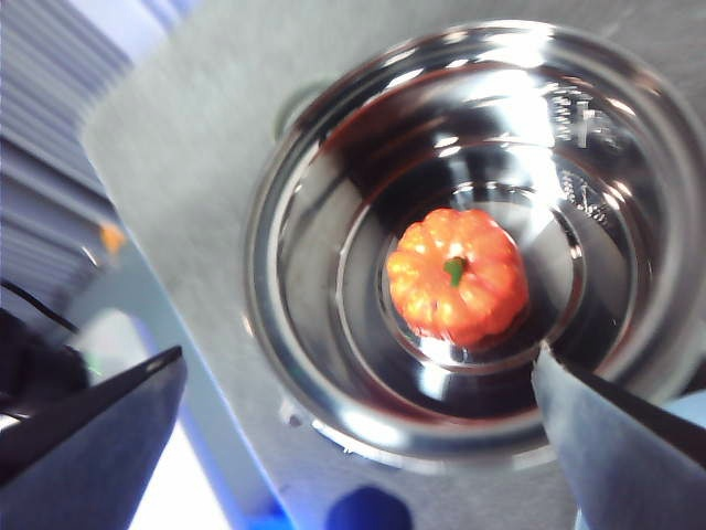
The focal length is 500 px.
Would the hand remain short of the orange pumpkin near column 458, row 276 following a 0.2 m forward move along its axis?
Nope
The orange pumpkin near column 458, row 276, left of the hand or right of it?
Right
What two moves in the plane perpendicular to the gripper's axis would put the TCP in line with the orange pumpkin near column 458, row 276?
Right: 0.051 m; down: 0.028 m
